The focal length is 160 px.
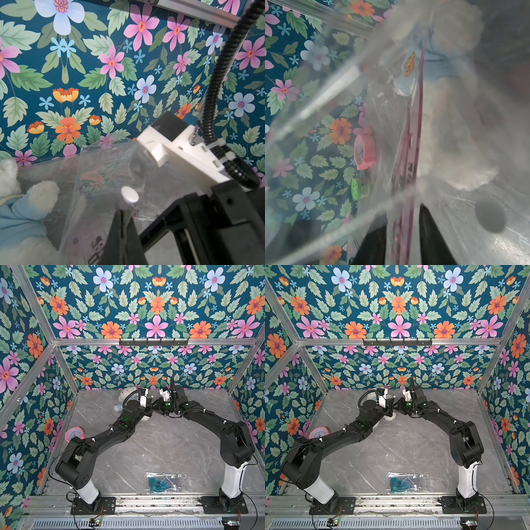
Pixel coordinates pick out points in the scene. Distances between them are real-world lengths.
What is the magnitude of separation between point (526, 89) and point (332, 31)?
60.2 cm

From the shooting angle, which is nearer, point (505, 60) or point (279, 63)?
point (505, 60)

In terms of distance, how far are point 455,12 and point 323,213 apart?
2.239 ft

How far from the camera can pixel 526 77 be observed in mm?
193

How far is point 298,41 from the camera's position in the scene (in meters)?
0.520

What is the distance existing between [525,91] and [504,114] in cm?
3.5

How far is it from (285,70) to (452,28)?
0.568 metres

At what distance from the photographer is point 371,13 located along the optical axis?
0.496 m

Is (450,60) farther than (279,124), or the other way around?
(279,124)

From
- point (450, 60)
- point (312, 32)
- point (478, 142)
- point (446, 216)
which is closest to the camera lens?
point (478, 142)

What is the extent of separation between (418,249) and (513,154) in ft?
0.889

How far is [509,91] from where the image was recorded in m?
0.209

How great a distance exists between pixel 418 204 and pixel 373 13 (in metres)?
0.538

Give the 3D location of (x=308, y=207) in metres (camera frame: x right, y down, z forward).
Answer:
(-0.325, 0.255, 0.590)

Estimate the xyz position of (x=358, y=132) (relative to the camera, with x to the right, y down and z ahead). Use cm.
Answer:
(-12.7, -0.1, 52.2)

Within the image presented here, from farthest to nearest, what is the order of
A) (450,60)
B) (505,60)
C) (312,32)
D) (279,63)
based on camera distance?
(312,32) > (279,63) > (505,60) > (450,60)

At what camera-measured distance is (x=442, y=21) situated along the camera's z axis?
15.3cm

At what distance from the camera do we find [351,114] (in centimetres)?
51.9

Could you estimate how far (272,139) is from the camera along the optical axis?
537 mm

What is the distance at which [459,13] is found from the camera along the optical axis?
143 mm

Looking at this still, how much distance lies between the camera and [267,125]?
520mm

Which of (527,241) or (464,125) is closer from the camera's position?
(464,125)

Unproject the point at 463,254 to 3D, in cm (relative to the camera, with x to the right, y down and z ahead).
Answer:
(10.7, 18.4, 26.3)
